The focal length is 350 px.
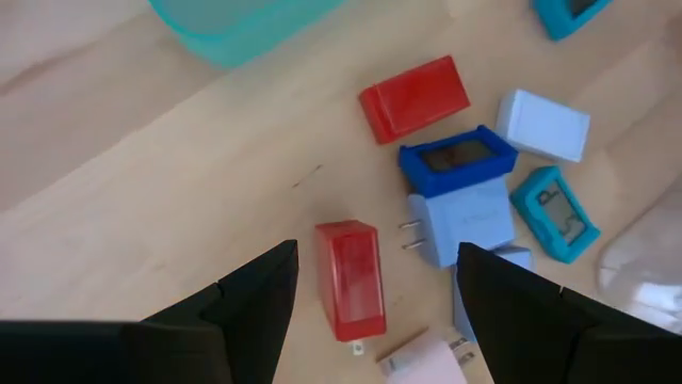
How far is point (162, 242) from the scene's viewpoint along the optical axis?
0.19 metres

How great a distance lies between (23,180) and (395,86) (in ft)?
0.67

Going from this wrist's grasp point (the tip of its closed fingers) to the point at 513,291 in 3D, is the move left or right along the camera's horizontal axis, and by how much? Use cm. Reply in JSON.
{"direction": "right", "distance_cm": 2.7}

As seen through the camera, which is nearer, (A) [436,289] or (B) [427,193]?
(B) [427,193]

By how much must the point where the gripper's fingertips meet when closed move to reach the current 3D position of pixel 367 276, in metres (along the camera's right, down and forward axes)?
(0.001, 0.022, 0.066)

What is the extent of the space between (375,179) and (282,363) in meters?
0.13

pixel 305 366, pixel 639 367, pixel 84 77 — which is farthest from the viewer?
pixel 305 366

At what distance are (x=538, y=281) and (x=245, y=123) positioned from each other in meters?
0.17

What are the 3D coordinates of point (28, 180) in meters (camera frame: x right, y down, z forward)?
(-0.162, -0.008, 0.175)

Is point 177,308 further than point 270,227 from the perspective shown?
No

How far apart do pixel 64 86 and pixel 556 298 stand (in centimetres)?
23.0

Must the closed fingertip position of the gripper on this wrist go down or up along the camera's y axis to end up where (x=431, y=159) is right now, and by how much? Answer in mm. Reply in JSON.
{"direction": "up", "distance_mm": 40}

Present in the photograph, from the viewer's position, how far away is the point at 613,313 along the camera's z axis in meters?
0.06

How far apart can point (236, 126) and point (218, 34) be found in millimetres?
52

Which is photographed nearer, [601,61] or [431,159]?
[431,159]

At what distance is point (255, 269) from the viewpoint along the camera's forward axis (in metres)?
0.08

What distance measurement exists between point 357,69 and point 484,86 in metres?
0.09

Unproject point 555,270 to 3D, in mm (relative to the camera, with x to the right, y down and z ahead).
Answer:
(159, 56, 257)

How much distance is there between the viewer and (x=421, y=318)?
233 mm

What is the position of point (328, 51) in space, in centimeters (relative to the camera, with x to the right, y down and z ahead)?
(-0.9, -8.7, 20.8)

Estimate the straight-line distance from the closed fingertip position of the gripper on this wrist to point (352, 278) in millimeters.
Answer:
68

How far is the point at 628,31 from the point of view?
26.0 centimetres

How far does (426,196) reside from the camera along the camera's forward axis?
201 millimetres

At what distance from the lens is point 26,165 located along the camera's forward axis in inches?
6.88

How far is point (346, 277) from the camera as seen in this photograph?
0.17 metres

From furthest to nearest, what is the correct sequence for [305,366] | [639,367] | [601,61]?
[601,61]
[305,366]
[639,367]

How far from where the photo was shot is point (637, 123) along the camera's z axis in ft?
0.88
